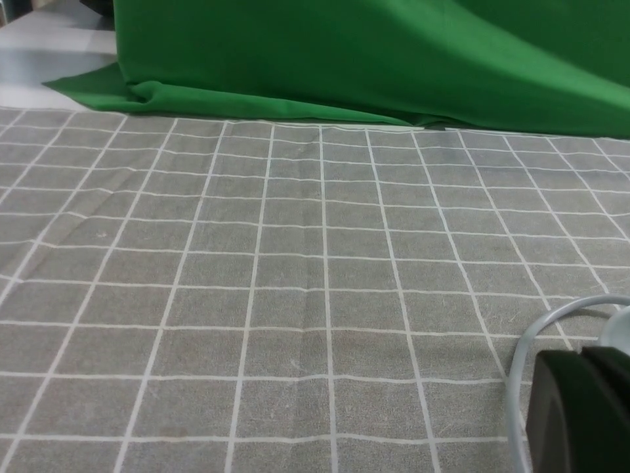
Pixel (142, 448) or pixel (0, 87): which one is nearer the camera?
Answer: Pixel (142, 448)
Which of pixel (277, 203) and pixel (512, 298) is the camera farther from?
Answer: Pixel (277, 203)
Would you say pixel (278, 256) sits under 190 millimetres away from the camera? Write 1 for yes and 0 for no.
Answer: 0
depth from camera for pixel (48, 146)
Answer: ~562 millimetres
At what distance from the camera does pixel (150, 206) appear?
Answer: ~475 millimetres
How far does pixel (150, 206) sit from pixel (278, 256)?
Answer: ~122 millimetres
What's the distance between pixel (277, 203) and pixel (48, 146)?
Answer: ~233 millimetres
